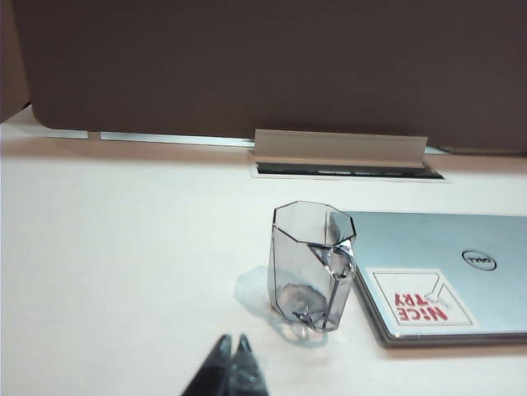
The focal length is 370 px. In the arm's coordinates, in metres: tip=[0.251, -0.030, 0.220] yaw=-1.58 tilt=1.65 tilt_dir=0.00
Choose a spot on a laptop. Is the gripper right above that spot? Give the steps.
Laptop: pixel (441, 278)
Going straight down, the gripper lands: below the image
Error right in the image ≈ 0.212 m
Error up in the image ≈ 0.282 m
Image right, in the arm's axes = (cos(yaw), sin(yaw)) = (cos(-1.58), sin(-1.58)) = (-0.009, -1.000)
Image up, in the arm's axes = (-sin(yaw), cos(yaw)) = (1.000, -0.009)
Move = error right × image right + error up × image up = 0.212 × (-0.009, -1.000) + 0.282 × (1.000, -0.009) = (0.280, -0.215) m
Goal = tip + move = (0.251, -0.030) + (0.280, -0.215) = (0.531, -0.245) m
Distance to move = √(0.280² + (-0.215)²) = 0.353 m
Lined up (within 0.02 m)? 0.353 ≥ 0.02, so no
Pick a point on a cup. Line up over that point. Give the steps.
Cup: pixel (311, 261)
Going straight down, the gripper lands: below the image
Error right in the image ≈ 0.049 m
Error up in the image ≈ 0.197 m
Image right, in the arm's axes = (cos(yaw), sin(yaw)) = (cos(-1.58), sin(-1.58)) = (-0.009, -1.000)
Image up, in the arm's axes = (-sin(yaw), cos(yaw)) = (1.000, -0.009)
Move = error right × image right + error up × image up = 0.049 × (-0.009, -1.000) + 0.197 × (1.000, -0.009) = (0.197, -0.051) m
Goal = tip + move = (0.251, -0.030) + (0.197, -0.051) = (0.448, -0.081) m
Distance to move = √(0.197² + (-0.051)²) = 0.203 m
Already lined up (within 0.02 m)? 0.203 ≥ 0.02, so no
